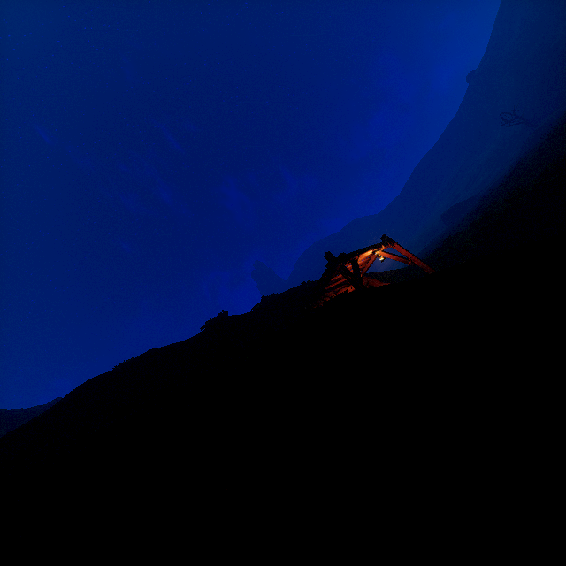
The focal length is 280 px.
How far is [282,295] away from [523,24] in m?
85.8

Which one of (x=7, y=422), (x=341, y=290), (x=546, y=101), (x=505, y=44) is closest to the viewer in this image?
(x=341, y=290)

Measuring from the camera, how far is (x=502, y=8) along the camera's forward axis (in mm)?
68125

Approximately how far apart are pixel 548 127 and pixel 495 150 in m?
25.5

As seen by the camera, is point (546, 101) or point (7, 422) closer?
point (7, 422)

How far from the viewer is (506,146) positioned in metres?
56.1

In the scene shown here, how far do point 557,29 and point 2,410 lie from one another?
94.3 metres

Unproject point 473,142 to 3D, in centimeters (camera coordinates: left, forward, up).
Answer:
(-5249, 7794, 3860)

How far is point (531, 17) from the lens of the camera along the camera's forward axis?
187ft

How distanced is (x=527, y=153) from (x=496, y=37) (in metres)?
62.5

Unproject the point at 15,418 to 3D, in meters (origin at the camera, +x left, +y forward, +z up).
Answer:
(25.10, 26.55, -12.73)

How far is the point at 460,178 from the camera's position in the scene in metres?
76.2

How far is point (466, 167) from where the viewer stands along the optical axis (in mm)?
75750

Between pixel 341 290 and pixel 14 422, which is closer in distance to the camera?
pixel 341 290

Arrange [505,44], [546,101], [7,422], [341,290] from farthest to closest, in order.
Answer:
[505,44]
[546,101]
[7,422]
[341,290]

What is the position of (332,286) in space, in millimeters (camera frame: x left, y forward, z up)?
(-2100, 12109, -132)

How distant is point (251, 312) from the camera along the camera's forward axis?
14633 mm

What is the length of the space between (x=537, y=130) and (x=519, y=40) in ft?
115

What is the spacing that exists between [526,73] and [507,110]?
316 inches

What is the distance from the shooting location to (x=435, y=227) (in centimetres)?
6038

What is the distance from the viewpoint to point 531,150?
3122 cm

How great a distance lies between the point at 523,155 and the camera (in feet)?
123
